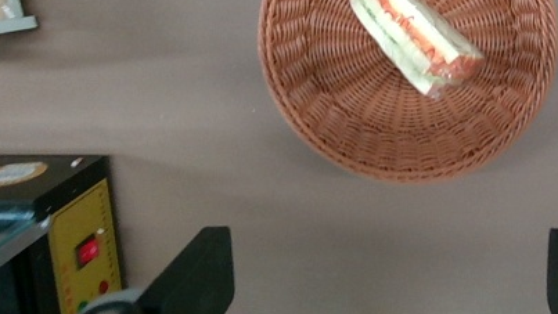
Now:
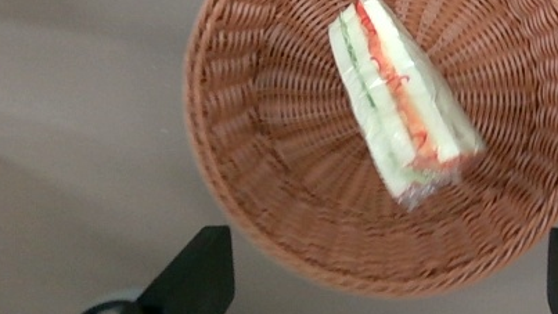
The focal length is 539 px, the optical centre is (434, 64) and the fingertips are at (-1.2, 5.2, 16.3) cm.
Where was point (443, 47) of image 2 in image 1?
out of view
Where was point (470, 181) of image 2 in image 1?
[481, 85]
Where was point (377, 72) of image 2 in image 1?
[391, 20]
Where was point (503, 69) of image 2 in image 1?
out of view
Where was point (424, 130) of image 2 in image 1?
[432, 46]
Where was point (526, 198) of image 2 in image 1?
[522, 84]
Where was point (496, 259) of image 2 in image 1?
[512, 131]
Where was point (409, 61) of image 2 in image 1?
[411, 6]
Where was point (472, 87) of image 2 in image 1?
[463, 16]
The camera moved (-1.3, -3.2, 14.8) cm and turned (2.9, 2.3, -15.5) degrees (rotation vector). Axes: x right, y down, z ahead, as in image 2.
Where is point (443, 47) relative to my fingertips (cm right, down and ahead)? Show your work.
In image 1: out of view, so can't triangulate
Depth ≈ 40.2 cm
Right of the camera = (x - centre x) · depth / focal length = (443 - 434) · 40.2 / 539 = 0.7 cm
Down from the camera = (y - centre y) · depth / focal length = (47 - 64) · 40.2 / 539 = -1.3 cm
From the fingertips = (right, down, depth) - fingertips = (0.7, -1.3, 40.2) - (-1.2, 5.2, 16.3) = (1.9, -6.5, 23.9) cm
Between the fingers? no
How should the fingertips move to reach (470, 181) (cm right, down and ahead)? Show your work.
In image 1: (481, 85)
Lens distortion: small
Without the rotation = (481, 85) rotated by (-2.9, -2.3, 15.5) degrees = (449, 121)
Parallax in y = 121 - 181 = -60 px
Pixels from centre = 121 - 64 = 57 px
Depth = (focal length · move down - pixels from centre · move ahead) / parallax = (539 · (-3.2) - 57 · 14.8) / (-60) = (-1724.8 - 843.6) / (-60) = -2568.4 / (-60) = 42.8 cm
Right of the camera = (x - centre x) · depth / focal length = (470 - 434) · 42.8 / 539 = 2.9 cm
Down from the camera = (y - centre y) · depth / focal length = (181 - 64) · 42.8 / 539 = 9.3 cm
From the fingertips = (right, down, depth) - fingertips = (2.9, 9.3, 42.8) - (-1.2, 5.2, 16.3) = (4.1, 4.1, 26.5) cm
Between the fingers? no
